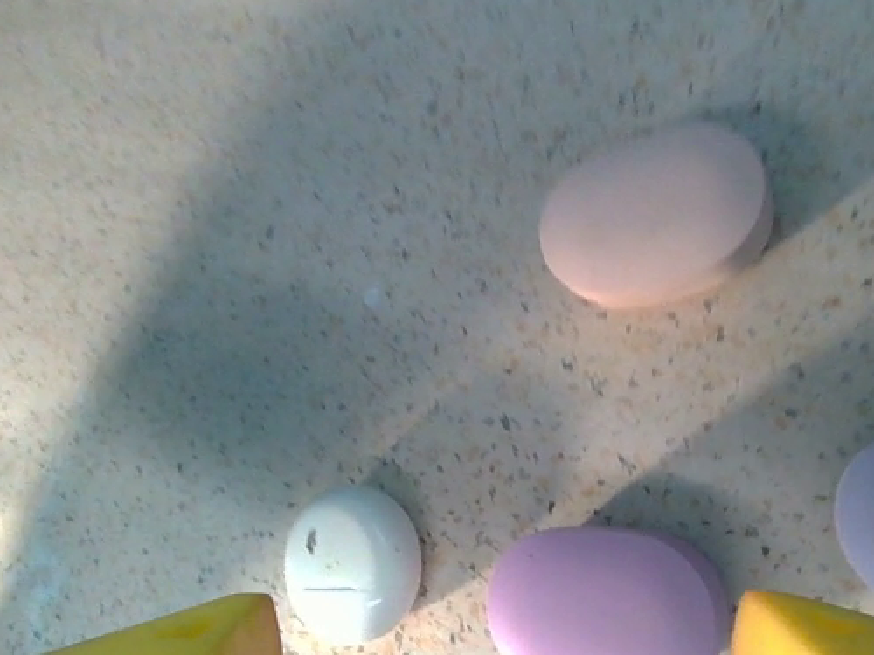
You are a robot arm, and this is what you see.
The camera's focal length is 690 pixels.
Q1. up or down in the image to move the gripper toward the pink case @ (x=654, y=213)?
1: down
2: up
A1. 2

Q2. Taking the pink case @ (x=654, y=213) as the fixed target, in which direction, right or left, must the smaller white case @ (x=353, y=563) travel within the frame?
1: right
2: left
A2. 1

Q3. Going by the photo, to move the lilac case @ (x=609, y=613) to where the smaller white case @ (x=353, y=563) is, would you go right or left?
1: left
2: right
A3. 1

